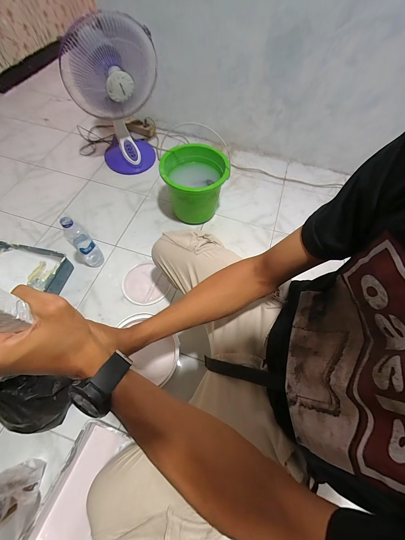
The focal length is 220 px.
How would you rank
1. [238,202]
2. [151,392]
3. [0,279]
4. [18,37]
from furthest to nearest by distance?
[18,37]
[238,202]
[0,279]
[151,392]

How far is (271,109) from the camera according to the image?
105.5 cm

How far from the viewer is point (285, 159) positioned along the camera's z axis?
119.1 cm

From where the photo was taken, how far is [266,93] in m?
0.999

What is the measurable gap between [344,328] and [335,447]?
0.135 metres

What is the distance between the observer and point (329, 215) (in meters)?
0.280

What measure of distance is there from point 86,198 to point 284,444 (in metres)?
1.123

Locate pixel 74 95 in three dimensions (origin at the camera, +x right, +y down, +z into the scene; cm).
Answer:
(-48.3, -66.2, 83.0)

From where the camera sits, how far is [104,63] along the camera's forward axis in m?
0.776

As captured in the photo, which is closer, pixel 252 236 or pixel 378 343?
pixel 378 343

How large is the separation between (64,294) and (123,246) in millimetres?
276

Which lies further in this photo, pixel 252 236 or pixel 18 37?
pixel 18 37

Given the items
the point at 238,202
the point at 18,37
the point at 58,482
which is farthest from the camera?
the point at 18,37

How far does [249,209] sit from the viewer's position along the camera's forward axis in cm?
102.8

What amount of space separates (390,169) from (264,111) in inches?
42.85

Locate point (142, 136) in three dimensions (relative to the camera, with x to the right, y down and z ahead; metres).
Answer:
(-0.353, -0.786, 1.292)

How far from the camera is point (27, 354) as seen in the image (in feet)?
0.654

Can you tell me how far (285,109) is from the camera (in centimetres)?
104.8

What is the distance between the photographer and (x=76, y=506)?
57.2 cm

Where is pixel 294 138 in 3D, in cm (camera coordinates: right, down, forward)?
(46.7, -66.9, 111.8)

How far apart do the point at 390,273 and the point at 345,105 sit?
1.108 m

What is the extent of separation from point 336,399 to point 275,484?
110mm

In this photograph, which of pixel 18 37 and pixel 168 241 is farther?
pixel 18 37
